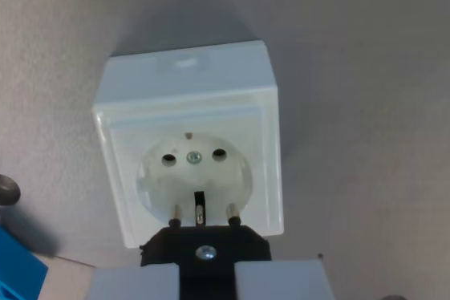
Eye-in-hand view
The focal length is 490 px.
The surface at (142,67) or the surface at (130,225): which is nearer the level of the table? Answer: surface at (142,67)
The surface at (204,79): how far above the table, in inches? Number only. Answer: 1.3
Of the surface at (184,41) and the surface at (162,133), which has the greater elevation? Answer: surface at (162,133)
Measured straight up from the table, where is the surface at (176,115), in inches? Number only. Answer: 1.9
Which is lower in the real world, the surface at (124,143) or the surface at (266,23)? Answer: surface at (266,23)
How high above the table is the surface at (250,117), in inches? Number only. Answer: 1.9
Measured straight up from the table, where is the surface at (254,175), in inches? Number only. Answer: 1.9
